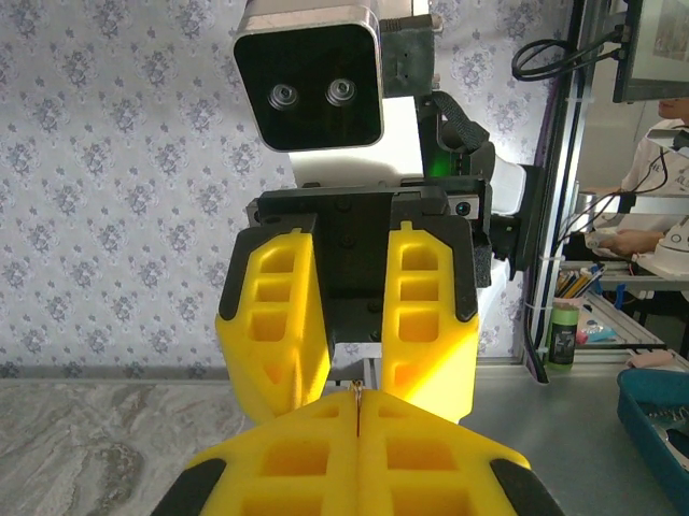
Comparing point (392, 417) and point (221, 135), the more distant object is point (221, 135).
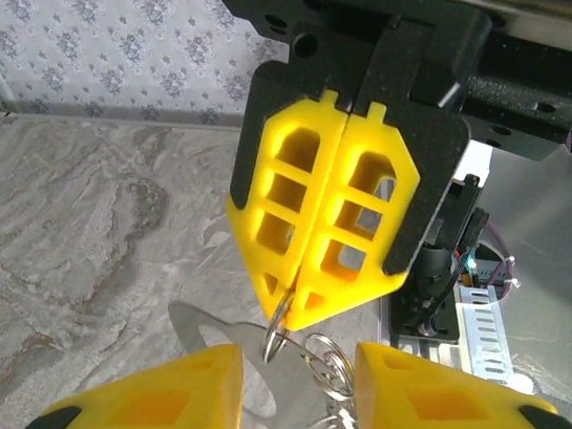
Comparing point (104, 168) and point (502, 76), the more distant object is point (104, 168).
